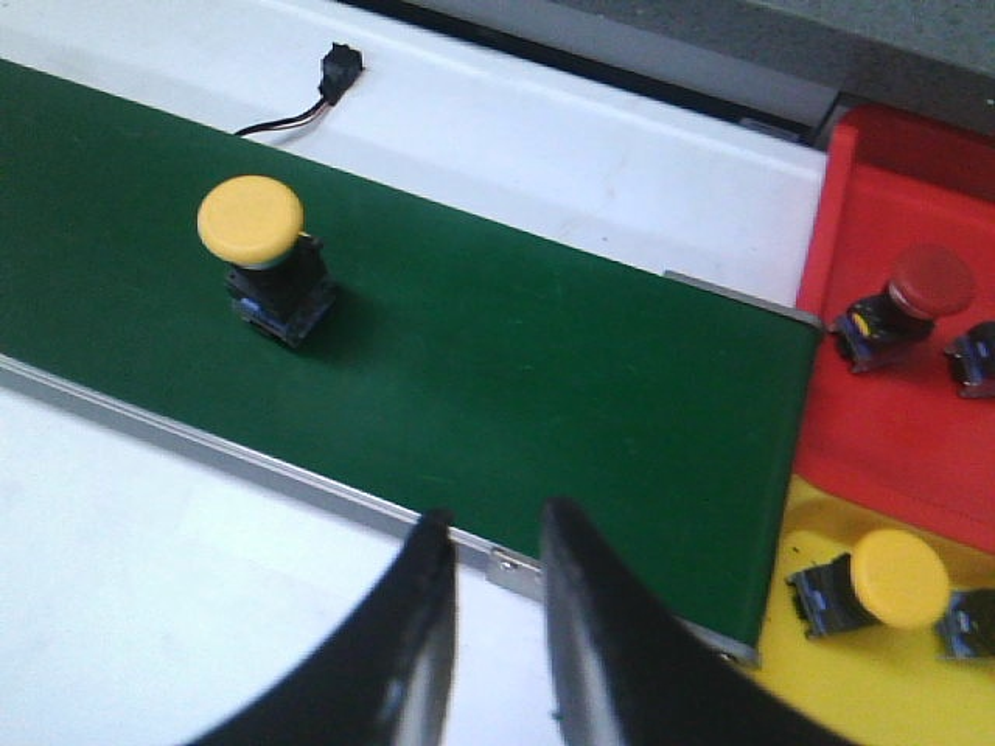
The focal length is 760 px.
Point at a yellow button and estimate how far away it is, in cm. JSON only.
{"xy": [251, 218], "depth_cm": 28.1}
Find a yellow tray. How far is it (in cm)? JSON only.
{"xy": [879, 684], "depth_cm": 35.3}
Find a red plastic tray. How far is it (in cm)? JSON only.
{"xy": [893, 442], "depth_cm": 40.0}
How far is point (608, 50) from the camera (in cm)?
49.6
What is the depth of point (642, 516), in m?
0.317
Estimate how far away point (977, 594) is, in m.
0.337
